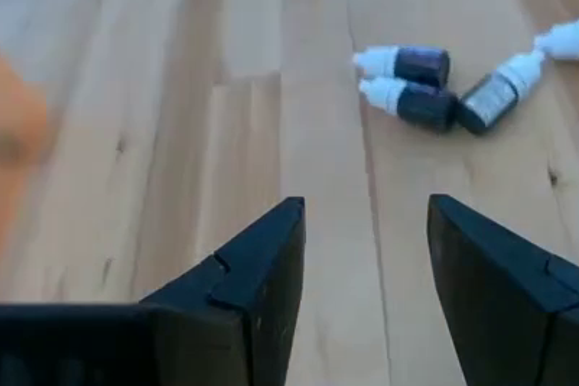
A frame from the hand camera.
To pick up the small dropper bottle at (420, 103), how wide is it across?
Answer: 17 millimetres
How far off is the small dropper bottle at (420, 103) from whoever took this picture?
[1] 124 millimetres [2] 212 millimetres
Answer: 2
